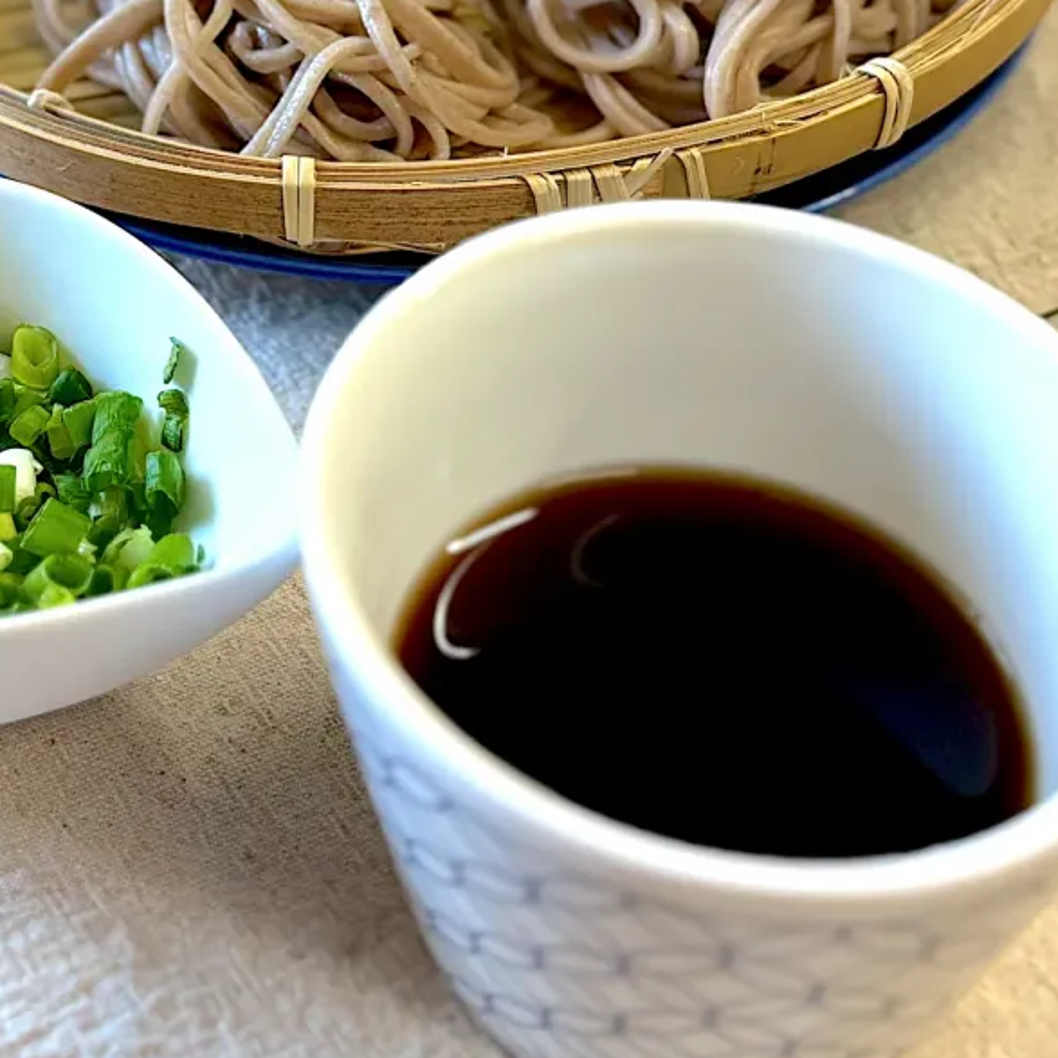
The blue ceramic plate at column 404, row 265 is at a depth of 0.40 metres.
